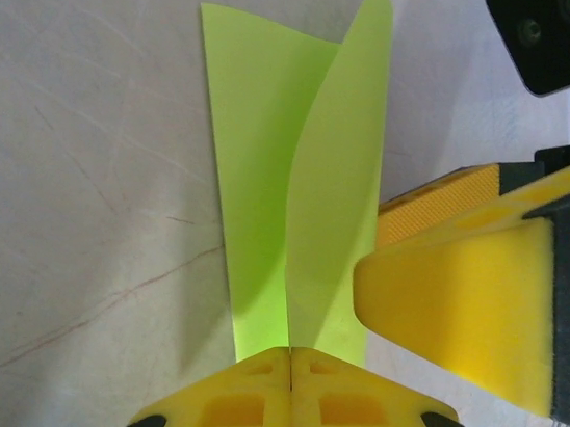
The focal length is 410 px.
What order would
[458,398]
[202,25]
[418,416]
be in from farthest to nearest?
[458,398], [202,25], [418,416]

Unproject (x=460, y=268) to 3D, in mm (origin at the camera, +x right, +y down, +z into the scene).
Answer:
(32, 10, 74)

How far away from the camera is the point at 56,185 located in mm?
71

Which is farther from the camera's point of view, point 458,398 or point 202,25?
point 458,398

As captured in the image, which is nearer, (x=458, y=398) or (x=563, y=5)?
(x=563, y=5)

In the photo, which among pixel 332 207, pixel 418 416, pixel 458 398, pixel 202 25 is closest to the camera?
pixel 418 416

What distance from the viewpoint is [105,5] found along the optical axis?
78 mm

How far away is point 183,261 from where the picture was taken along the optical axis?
9.0 centimetres

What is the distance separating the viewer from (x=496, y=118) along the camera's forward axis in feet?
0.868

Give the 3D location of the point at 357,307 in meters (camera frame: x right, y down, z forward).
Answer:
(0.016, 0.021, 0.090)

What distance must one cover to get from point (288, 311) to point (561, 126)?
47.0cm

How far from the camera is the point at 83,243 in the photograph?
7.5cm

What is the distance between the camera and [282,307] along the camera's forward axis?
0.360ft

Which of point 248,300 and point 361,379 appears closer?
point 361,379

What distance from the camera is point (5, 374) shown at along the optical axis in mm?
65

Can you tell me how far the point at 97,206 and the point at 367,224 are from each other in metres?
0.077

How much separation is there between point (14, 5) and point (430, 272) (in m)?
0.086

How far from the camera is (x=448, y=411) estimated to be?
0.064m

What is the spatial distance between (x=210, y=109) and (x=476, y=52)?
20.3 cm

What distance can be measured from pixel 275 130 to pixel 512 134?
0.250 meters

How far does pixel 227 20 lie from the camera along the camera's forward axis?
99mm

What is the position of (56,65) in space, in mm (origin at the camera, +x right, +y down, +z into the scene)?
(-40, -26, 71)

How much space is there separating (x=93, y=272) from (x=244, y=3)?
0.075 metres
